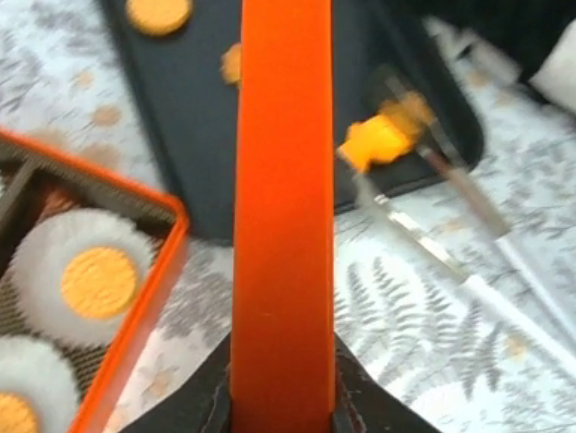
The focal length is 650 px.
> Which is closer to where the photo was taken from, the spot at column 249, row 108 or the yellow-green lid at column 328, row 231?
I can't answer that: there isn't a yellow-green lid in the photo.
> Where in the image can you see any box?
column 130, row 319
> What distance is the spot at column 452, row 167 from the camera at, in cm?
It's 46.3 cm away.
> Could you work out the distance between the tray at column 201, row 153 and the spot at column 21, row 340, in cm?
Roughly 18.1 cm.
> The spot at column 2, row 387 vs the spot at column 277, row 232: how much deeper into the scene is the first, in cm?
My estimate is 26.3 cm.
